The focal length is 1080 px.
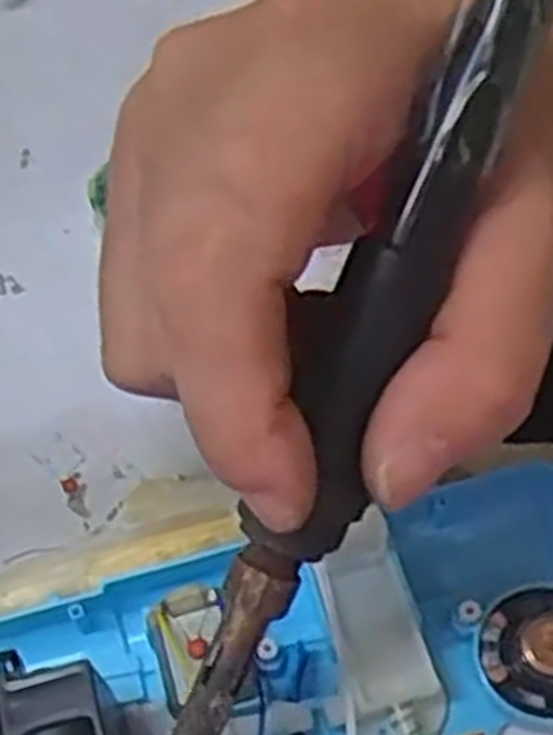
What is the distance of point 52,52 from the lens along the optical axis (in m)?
0.39

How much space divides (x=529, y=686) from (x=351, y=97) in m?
0.13

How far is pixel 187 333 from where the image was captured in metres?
0.16

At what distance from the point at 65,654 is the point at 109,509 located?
62mm

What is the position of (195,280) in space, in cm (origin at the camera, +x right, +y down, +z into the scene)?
(-1.2, -1.2, 15.6)

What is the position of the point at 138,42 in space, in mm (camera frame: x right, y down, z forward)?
(-50, -115, 400)

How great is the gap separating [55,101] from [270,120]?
23.0 cm

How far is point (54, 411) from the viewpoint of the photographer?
310 millimetres

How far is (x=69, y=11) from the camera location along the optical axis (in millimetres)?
401

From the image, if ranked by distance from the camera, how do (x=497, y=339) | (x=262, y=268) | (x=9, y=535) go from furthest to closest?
(x=9, y=535) > (x=497, y=339) > (x=262, y=268)

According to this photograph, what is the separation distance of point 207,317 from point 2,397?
171mm

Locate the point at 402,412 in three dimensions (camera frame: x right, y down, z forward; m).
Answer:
(0.020, 0.008, 0.177)

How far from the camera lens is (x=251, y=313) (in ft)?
0.52

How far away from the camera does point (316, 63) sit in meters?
0.17

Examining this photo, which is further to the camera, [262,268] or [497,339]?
[497,339]

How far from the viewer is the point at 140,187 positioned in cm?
19.2

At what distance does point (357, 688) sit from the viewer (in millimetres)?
223

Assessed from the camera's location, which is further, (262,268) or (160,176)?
(160,176)

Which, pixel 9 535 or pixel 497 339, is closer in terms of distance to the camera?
pixel 497 339

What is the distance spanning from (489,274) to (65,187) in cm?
20.5

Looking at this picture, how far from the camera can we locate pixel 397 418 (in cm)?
17.7

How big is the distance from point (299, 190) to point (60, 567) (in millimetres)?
119

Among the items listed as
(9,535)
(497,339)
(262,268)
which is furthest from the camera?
(9,535)
